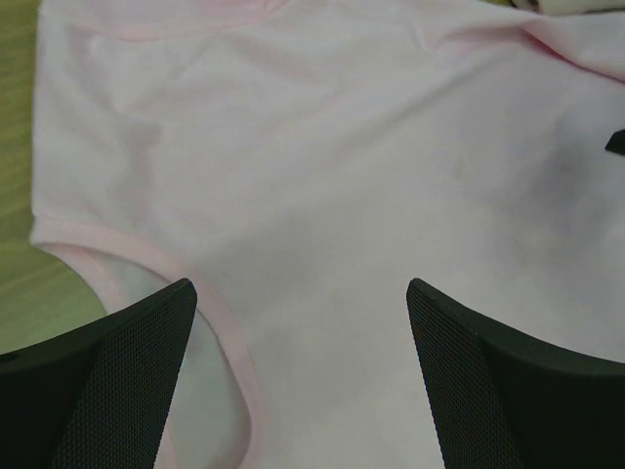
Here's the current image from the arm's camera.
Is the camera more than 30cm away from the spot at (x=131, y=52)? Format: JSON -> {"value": false}
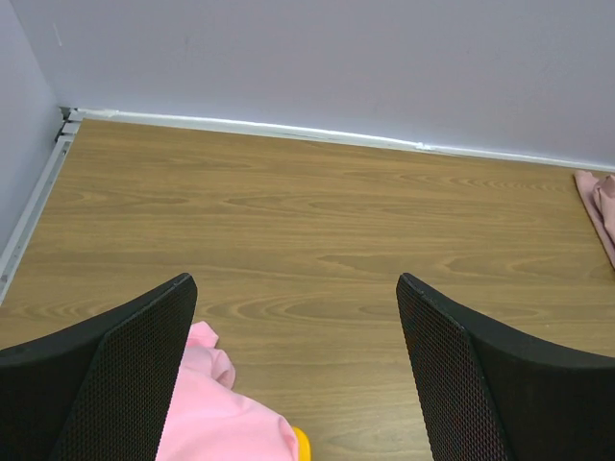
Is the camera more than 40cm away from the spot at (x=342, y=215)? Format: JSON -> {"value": true}
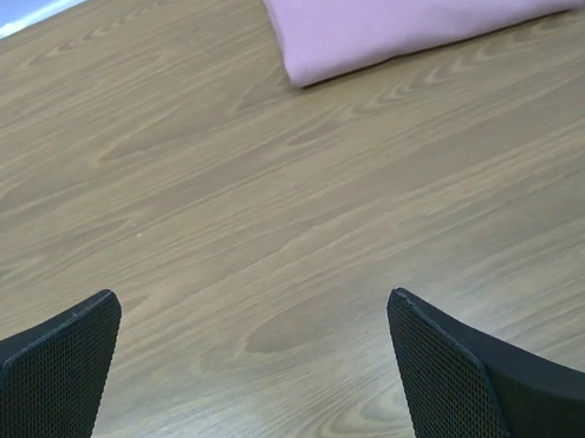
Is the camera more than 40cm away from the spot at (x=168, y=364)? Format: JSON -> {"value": false}
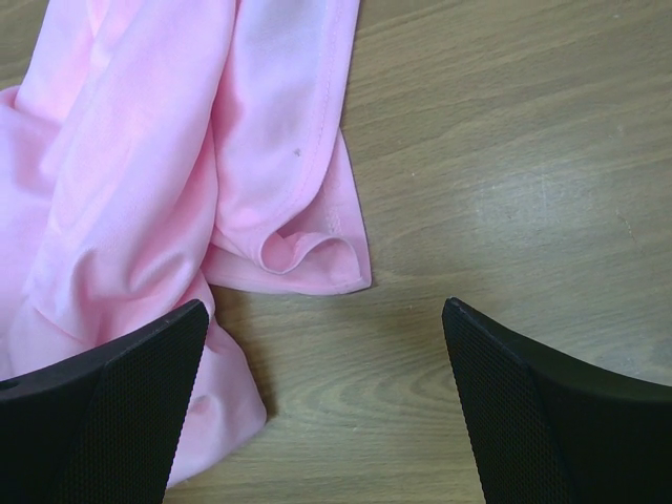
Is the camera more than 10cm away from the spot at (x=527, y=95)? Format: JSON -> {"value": true}
